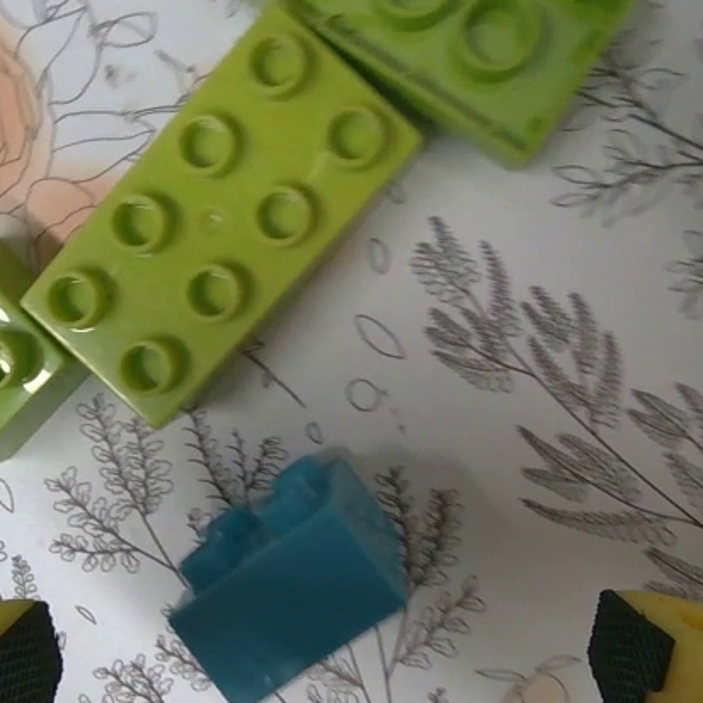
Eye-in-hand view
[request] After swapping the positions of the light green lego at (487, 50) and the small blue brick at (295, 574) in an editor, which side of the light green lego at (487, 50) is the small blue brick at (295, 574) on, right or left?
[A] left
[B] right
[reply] [B]
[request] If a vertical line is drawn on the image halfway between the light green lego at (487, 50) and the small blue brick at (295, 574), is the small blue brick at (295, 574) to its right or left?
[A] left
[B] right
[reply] [A]
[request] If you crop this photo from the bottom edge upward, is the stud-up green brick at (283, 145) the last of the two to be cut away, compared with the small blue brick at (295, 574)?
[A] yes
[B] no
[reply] [A]
